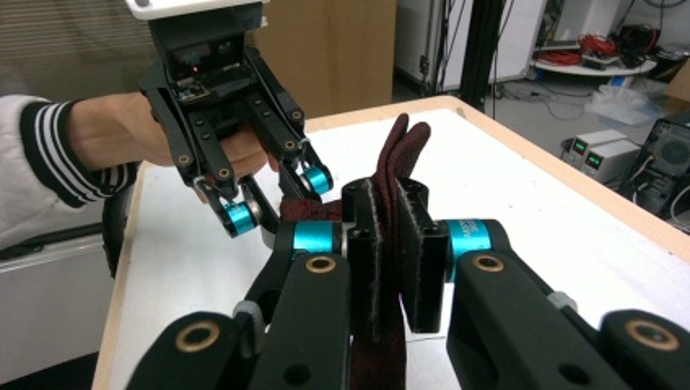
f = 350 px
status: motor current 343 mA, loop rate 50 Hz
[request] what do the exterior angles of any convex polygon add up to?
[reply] they always add up to 360 degrees, taking one at each corner.
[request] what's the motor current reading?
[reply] 343 mA
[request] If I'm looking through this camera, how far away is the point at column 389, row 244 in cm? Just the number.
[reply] 9.7
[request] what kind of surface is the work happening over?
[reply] a white tabletop with a wooden edge
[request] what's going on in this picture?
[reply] a black gripper with teal parts is pinching a dark maroon piece of fabric over a white table, while a person's hand holds a second similar gripper nearby.
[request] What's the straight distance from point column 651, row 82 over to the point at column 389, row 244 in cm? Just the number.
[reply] 331.5
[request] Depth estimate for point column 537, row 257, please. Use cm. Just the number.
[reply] 34.5
